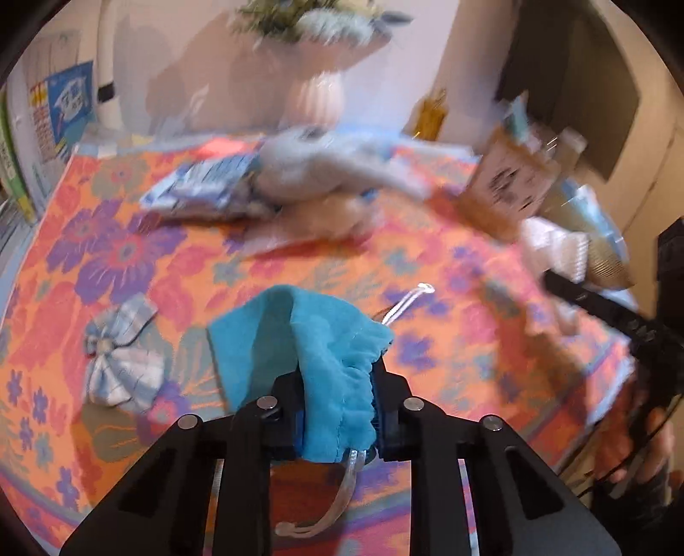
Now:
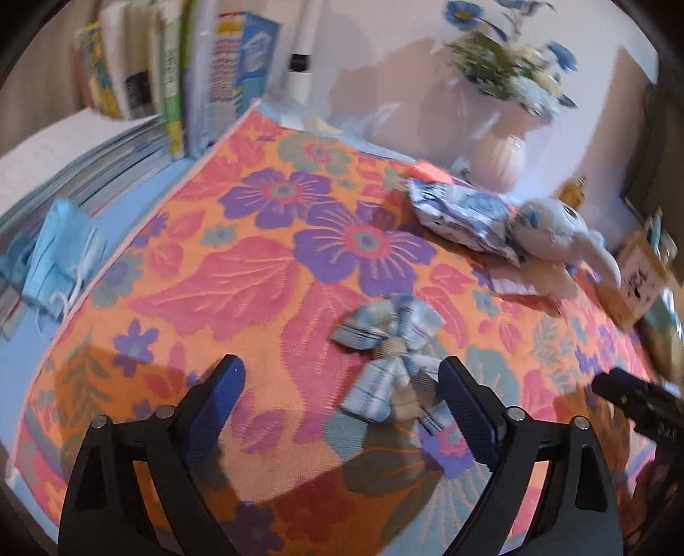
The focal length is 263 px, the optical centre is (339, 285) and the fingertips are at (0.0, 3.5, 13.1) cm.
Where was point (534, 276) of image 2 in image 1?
[301, 221]
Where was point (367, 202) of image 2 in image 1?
[142, 210]
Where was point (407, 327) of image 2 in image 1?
[123, 325]
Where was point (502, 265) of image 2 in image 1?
[257, 223]
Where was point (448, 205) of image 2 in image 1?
[179, 189]
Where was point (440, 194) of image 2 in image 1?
[187, 178]
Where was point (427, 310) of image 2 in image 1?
[140, 305]
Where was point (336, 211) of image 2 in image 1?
[114, 231]
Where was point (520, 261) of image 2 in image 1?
[275, 212]
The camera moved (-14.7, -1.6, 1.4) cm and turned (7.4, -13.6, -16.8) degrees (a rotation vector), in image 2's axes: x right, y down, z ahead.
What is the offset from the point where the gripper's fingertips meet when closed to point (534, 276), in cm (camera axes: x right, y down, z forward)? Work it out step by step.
In image 1: (301, 221)
Lens distortion: too large to triangulate
Depth ≈ 18.3 cm
Right of the camera ≈ 16.9 cm
Down from the camera ≈ -0.7 cm
From the fingertips = (right, down, depth) − fingertips = (16.9, -0.7, 18.3) − (0.0, 3.5, 13.1) = (16.9, -4.2, 5.2) cm
Is that point where the fingertips would close? no
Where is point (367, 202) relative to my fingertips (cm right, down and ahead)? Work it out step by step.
In image 1: (142, 210)
Lens distortion: too large to triangulate
Depth ≈ 24.1 cm
Right of the camera ≈ 2.6 cm
Down from the camera ≈ -7.9 cm
From the fingertips = (right, down, depth) − fingertips = (2.6, -7.9, 24.1) − (0.0, 3.5, 13.1) = (2.6, -11.4, 11.0) cm
Is that point where the fingertips would close? no
